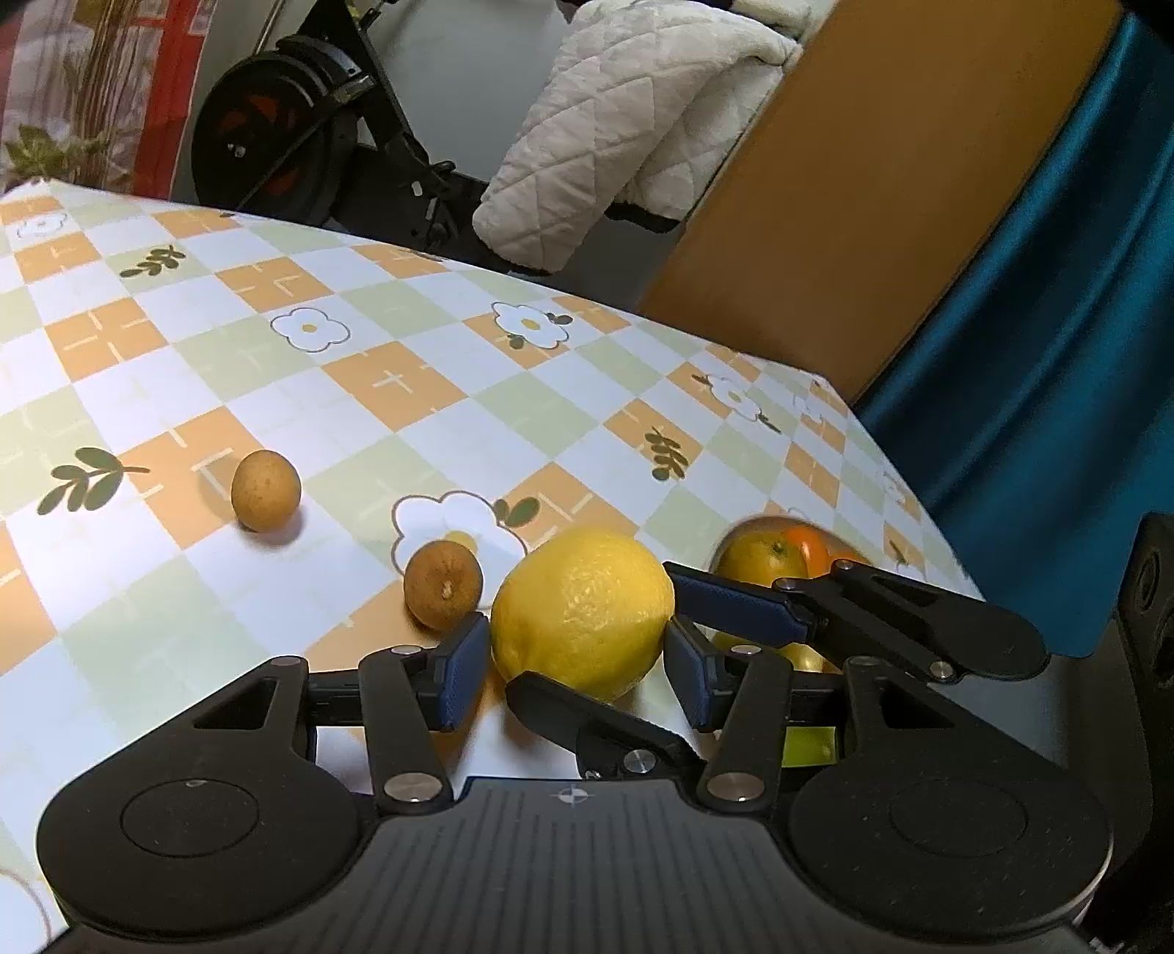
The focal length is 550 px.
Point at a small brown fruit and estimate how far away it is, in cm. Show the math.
Location: (442, 592)
Opposite edges: (407, 611), (475, 556)
Apparent span = sqrt((475 - 407)**2 + (611 - 556)**2) = 87 px
Actual span ~ 3.0 cm
Distance from the camera = focal length * actual span / apparent span = 550 * 3.0 / 87 = 19.0 cm
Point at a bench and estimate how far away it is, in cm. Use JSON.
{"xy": [221, 623], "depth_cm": 14.3}
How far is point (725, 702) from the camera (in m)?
0.102
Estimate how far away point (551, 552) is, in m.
0.159
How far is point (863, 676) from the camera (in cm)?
8.6
